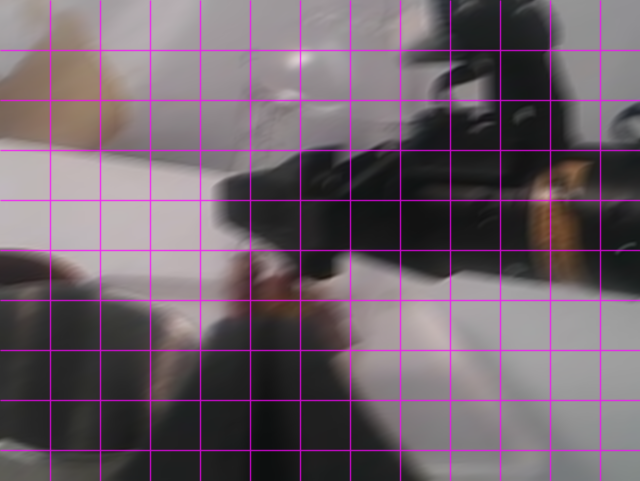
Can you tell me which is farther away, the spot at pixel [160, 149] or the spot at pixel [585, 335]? spot at pixel [160, 149]
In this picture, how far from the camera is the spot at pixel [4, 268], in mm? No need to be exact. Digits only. 427
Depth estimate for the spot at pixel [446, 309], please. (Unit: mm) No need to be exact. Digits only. 658
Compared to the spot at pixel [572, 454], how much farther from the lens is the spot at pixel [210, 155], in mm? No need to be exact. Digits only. 286
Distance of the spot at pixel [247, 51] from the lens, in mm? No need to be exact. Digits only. 775
